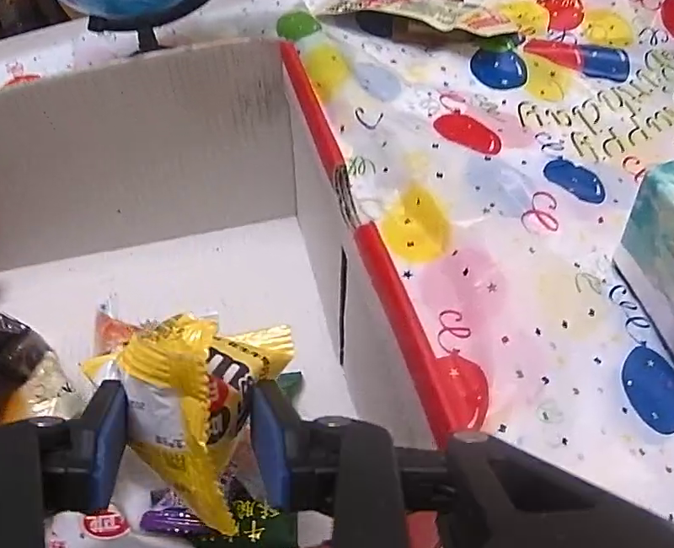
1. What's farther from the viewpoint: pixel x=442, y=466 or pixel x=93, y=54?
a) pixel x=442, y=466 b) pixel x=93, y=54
b)
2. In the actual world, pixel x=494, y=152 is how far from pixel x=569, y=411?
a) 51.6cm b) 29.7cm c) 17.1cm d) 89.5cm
c)
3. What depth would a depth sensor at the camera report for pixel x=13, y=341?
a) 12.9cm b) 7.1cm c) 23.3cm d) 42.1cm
c)
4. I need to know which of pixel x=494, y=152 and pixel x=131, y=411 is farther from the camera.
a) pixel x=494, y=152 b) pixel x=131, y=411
a)
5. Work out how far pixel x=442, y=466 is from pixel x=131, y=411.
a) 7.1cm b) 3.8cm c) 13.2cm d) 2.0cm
a)
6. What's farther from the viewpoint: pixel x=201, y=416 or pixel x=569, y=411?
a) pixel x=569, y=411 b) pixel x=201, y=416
a)
